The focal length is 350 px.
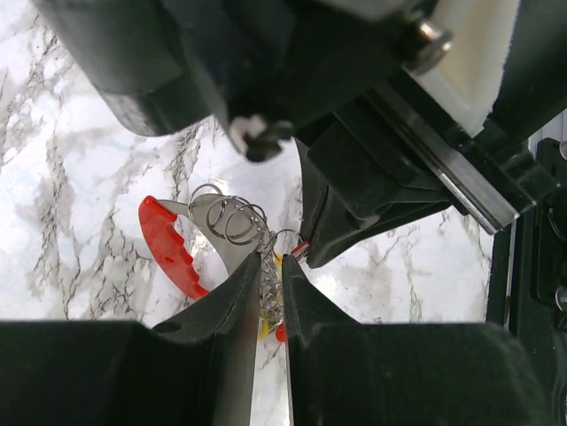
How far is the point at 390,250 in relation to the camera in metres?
0.331

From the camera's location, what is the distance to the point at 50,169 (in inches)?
11.12

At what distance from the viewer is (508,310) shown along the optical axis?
0.347 m

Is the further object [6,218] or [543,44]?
[6,218]

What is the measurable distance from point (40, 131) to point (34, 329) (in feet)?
1.068

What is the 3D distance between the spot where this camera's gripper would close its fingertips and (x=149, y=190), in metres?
0.189

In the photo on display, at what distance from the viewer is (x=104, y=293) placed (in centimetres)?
26.6

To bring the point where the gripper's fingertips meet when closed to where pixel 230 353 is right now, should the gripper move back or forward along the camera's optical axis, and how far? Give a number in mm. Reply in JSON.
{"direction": "back", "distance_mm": 75}

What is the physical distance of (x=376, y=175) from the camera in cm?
7.6

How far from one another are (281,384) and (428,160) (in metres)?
0.251

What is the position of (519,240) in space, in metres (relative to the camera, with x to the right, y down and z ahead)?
(0.253, 0.026, 0.371)

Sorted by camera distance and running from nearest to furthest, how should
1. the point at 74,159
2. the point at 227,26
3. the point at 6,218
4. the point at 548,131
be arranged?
the point at 227,26 → the point at 6,218 → the point at 74,159 → the point at 548,131

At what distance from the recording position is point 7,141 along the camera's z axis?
281 millimetres

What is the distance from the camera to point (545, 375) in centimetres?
33.1

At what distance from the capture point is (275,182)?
12.75 inches

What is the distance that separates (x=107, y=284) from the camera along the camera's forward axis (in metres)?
0.268

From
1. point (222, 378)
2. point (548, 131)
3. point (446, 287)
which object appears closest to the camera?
point (222, 378)

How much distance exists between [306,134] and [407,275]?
0.895 ft

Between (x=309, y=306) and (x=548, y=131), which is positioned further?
(x=548, y=131)

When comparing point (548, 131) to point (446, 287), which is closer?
point (446, 287)

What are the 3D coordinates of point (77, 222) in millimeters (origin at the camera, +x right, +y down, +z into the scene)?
(-167, 4, 276)

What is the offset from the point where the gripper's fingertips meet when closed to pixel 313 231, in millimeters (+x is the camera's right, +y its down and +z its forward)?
(19, -12, 11)

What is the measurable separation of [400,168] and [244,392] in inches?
2.93

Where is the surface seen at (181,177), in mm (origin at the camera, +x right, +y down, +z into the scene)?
(-92, -35, 305)

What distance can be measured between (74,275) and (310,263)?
0.195 metres

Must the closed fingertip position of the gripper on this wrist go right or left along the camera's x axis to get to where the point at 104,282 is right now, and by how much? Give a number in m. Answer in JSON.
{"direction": "left", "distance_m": 0.135}

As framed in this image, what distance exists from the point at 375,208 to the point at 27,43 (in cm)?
37.4
